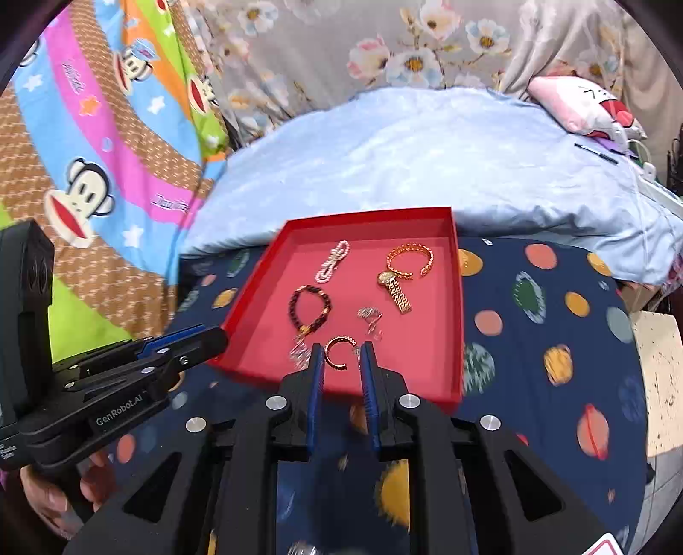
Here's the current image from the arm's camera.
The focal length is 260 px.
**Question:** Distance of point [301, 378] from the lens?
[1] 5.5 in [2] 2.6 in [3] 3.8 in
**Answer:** 3

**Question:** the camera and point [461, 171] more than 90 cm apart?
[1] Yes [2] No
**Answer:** 2

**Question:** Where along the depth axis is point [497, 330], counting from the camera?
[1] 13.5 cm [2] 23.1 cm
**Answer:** 2

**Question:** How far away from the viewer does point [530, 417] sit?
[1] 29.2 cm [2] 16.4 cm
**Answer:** 2

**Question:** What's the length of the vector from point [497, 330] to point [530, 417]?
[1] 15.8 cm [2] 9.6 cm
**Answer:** 2

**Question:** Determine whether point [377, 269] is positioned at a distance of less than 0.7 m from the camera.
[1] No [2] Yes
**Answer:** 2

